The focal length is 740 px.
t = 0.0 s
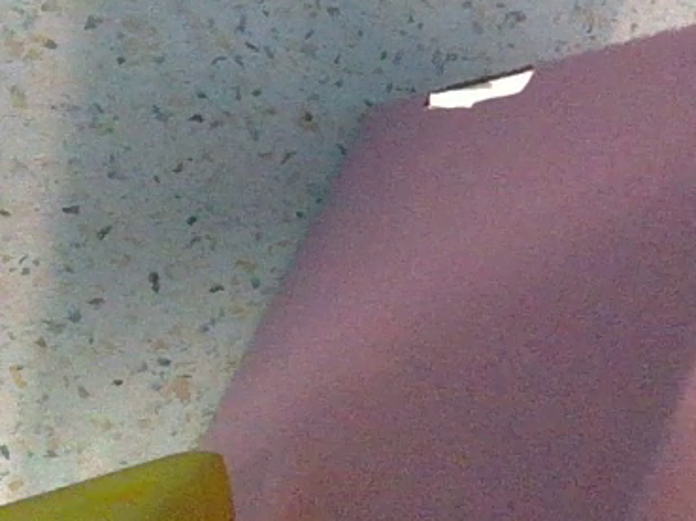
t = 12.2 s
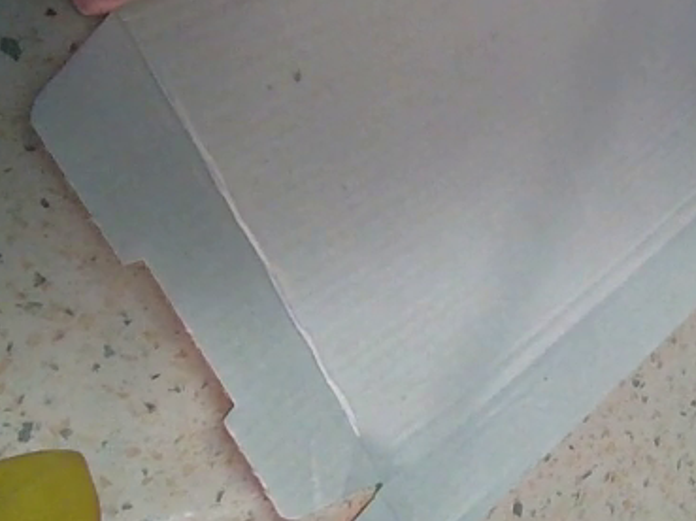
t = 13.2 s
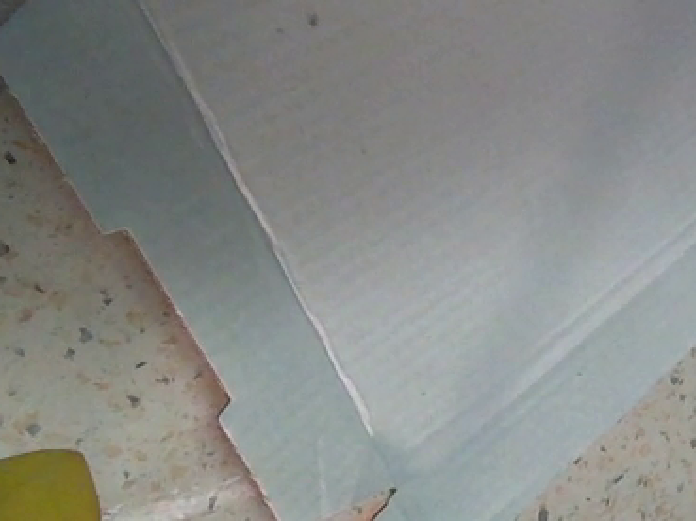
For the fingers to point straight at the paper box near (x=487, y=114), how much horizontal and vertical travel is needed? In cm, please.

Roughly 0.6 cm to the right and 1.8 cm up.

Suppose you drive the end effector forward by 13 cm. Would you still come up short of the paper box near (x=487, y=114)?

no

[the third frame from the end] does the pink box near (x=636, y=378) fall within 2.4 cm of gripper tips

no

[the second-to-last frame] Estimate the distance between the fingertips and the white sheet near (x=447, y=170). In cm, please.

11.4 cm.

